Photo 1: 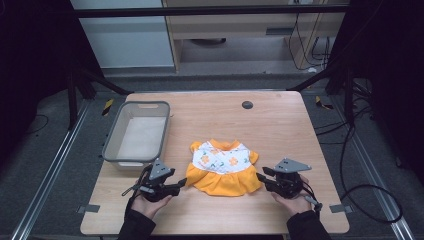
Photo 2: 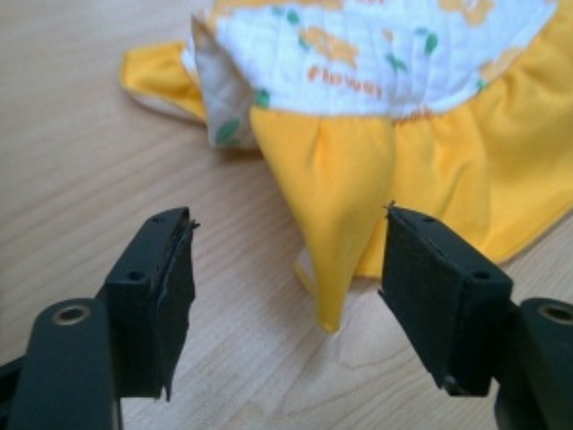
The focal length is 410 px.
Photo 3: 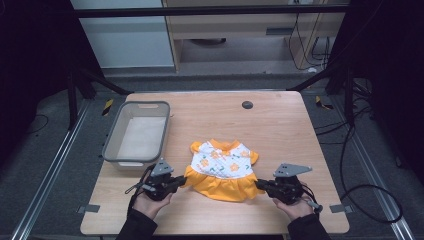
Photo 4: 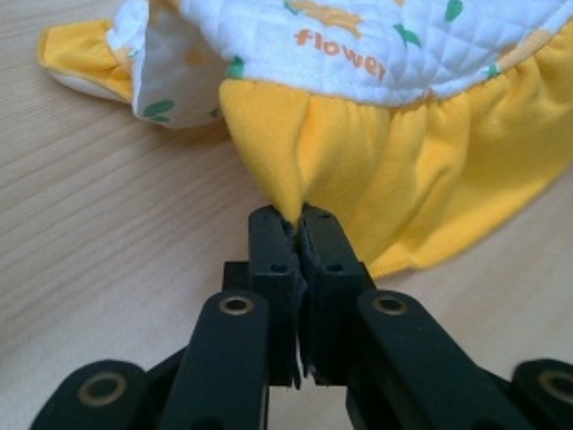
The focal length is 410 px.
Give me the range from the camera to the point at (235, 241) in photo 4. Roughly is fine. The depth is 17cm.
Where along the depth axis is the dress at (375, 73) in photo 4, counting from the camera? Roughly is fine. Close to 13cm.
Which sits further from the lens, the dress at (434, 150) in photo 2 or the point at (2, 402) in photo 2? It's the dress at (434, 150) in photo 2.
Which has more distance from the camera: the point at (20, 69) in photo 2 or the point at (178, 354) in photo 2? The point at (20, 69) in photo 2, I'd say.
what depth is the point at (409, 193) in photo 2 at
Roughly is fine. It's 18cm away.
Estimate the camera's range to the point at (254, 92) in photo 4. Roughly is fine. It's 11cm away.
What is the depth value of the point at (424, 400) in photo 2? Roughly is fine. Its depth is about 15cm.
